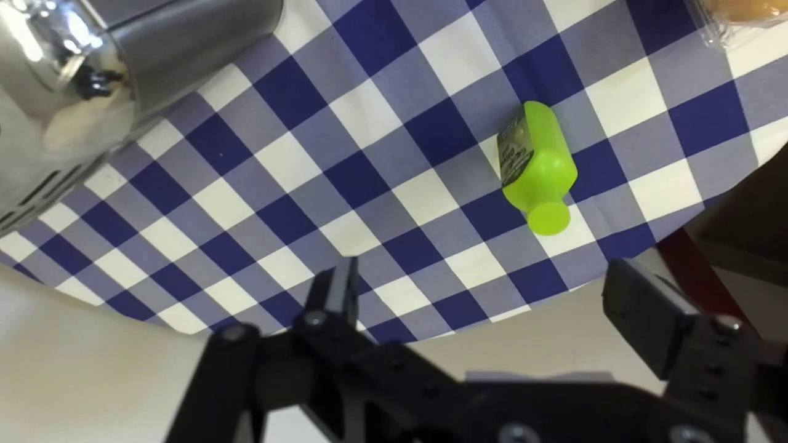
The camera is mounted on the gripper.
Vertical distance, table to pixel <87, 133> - 0.179m
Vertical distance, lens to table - 0.324m
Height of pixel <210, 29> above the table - 0.102m
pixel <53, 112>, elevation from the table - 0.186m
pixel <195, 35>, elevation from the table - 0.116m
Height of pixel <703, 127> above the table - 0.000m
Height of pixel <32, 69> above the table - 0.185m
